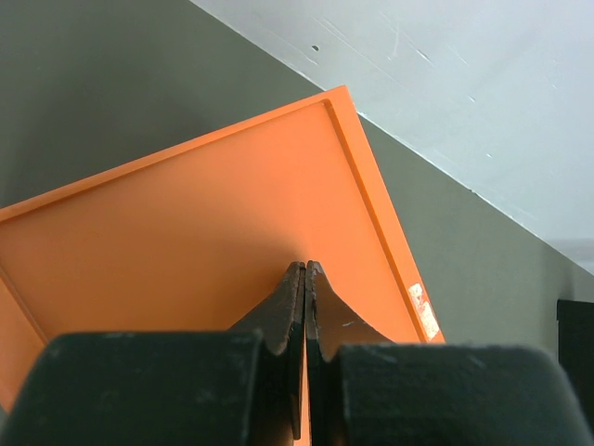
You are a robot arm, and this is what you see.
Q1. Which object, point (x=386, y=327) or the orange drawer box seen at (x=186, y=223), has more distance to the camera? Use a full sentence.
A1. Of point (x=386, y=327) and the orange drawer box seen at (x=186, y=223), the one with the larger depth is point (x=386, y=327).

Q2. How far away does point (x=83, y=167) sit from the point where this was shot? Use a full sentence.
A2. Point (x=83, y=167) appears at a camera distance of 23.0 cm.

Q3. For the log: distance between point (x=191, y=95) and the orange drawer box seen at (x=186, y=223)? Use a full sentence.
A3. A string stretched from point (x=191, y=95) to the orange drawer box seen at (x=186, y=223) would measure 16.8 cm.

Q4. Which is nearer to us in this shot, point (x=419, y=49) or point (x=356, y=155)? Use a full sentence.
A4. In the comparison between point (x=419, y=49) and point (x=356, y=155), the closer to the camera is point (x=356, y=155).

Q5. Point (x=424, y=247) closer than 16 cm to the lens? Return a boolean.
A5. False

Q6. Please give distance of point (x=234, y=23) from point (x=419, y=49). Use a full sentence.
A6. Measured point to point, point (x=234, y=23) and point (x=419, y=49) are 14.5 cm apart.

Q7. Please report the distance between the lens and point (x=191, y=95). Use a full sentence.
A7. Seen from the camera, point (x=191, y=95) lies at a depth of 27.0 cm.

